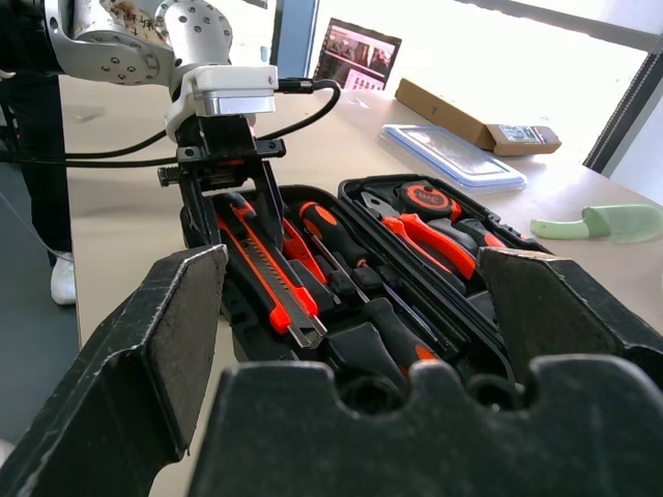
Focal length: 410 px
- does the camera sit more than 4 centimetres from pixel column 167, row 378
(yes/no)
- yes
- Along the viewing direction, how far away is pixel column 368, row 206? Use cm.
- around 38.3 centimetres
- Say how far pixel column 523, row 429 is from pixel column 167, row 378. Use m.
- around 0.050 metres
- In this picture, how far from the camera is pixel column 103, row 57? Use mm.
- around 287 millimetres
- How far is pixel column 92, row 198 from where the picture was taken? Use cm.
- around 34.8 centimetres
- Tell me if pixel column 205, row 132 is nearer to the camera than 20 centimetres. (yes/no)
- no
